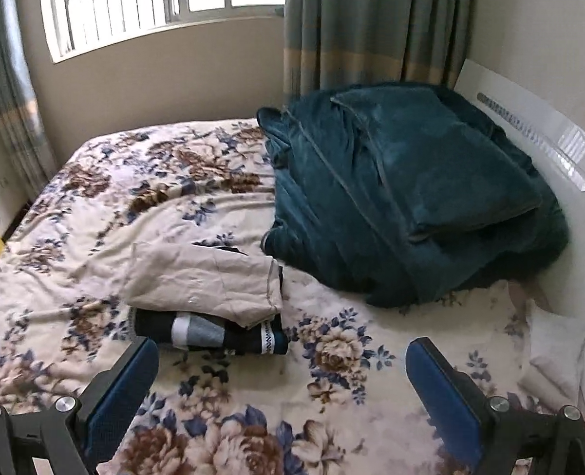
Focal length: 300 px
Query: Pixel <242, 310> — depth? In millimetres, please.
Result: 529 mm.
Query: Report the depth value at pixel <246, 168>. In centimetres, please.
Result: 97.8 cm.
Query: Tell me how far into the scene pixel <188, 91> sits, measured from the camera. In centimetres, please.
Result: 138.6 cm.
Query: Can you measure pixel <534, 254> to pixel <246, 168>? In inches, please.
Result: 37.1 in.
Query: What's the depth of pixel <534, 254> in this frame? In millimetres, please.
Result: 636 mm.
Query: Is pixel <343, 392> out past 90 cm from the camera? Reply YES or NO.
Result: NO.
